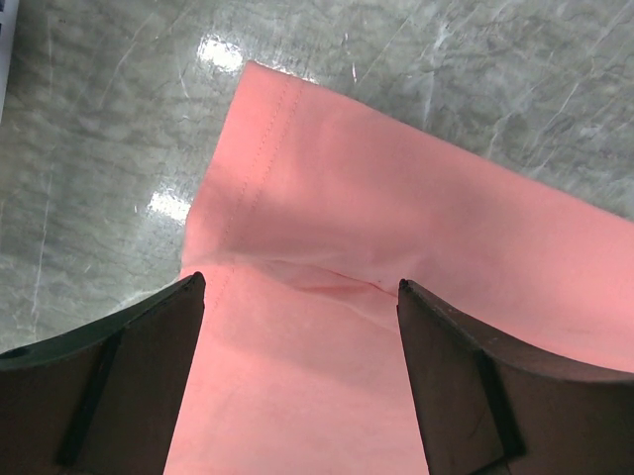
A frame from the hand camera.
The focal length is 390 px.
The along-axis distance from the fingertips to the cloth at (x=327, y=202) works out to 50 mm.
Horizontally, the cloth is offset from the gripper to the right.
